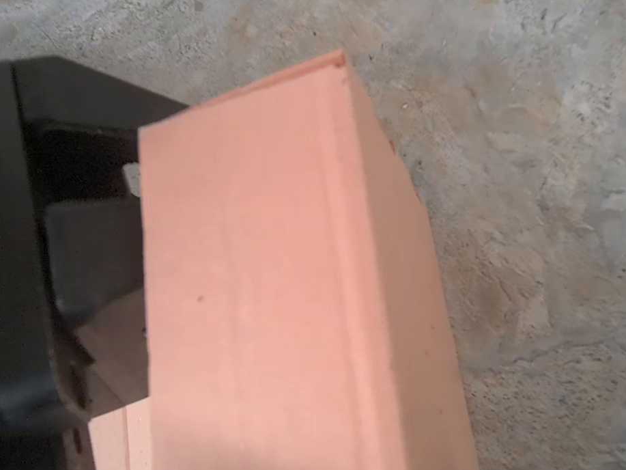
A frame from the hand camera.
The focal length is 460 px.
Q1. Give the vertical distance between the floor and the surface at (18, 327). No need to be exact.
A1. 12 cm.

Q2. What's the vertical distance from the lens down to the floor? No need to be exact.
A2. 17 cm.

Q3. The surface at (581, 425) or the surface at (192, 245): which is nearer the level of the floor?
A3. The surface at (581, 425).

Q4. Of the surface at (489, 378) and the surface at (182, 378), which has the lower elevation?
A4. The surface at (489, 378).

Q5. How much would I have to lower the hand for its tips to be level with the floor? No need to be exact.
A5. 7 cm.

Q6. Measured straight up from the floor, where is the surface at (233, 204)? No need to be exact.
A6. 11 cm.

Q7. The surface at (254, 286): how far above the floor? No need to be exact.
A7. 11 cm.

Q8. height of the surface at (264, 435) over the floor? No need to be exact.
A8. 11 cm.

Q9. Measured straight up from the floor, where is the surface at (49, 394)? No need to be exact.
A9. 12 cm.

